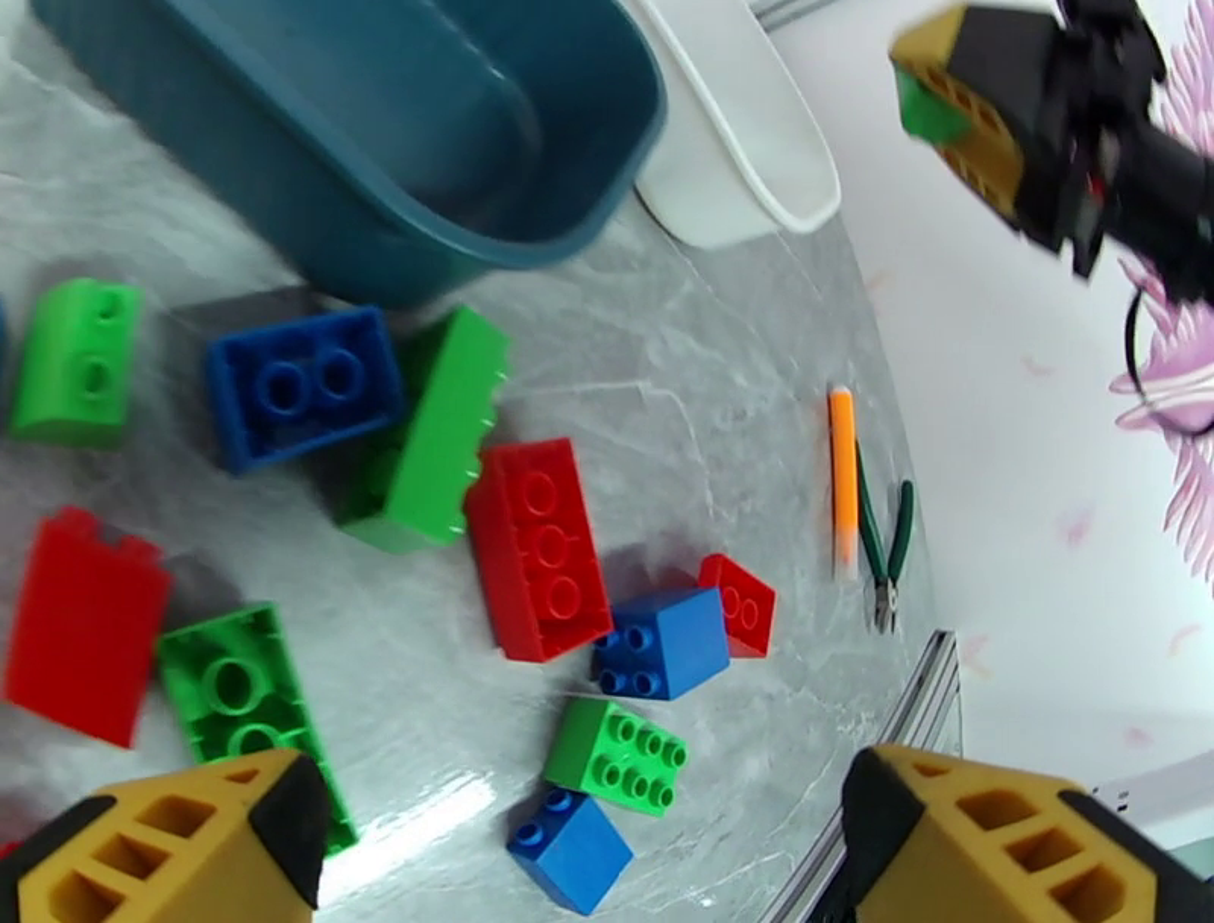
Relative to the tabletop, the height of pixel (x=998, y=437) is 86 millimetres.
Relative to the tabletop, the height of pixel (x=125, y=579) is 31 millimetres.
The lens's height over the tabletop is 166 millimetres.
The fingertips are 97 millimetres off the tabletop.
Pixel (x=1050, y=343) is 166 millimetres above the tabletop.
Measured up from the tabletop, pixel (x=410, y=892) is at 0 millimetres.
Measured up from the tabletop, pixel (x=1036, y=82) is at 196 millimetres.
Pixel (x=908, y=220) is 55 millimetres above the tabletop.
